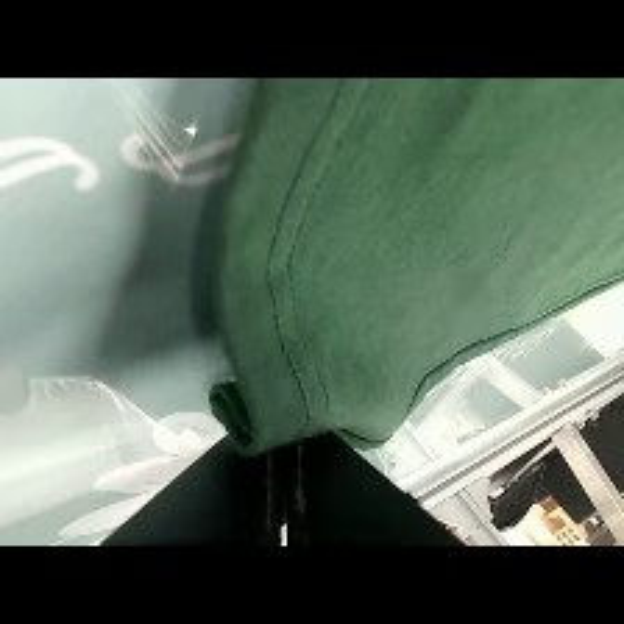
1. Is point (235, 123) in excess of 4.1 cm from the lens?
Yes.
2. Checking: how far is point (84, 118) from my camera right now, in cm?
Looking through the camera, point (84, 118) is about 8.1 cm away.
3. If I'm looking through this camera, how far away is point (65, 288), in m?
Point (65, 288) is at a depth of 0.101 m.
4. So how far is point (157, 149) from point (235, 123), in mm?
The direct distance between point (157, 149) and point (235, 123) works out to 12 mm.
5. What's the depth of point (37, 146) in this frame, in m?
Point (37, 146) is at a depth of 0.080 m.
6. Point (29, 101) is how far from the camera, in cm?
Seen from the camera, point (29, 101) lies at a depth of 7.5 cm.
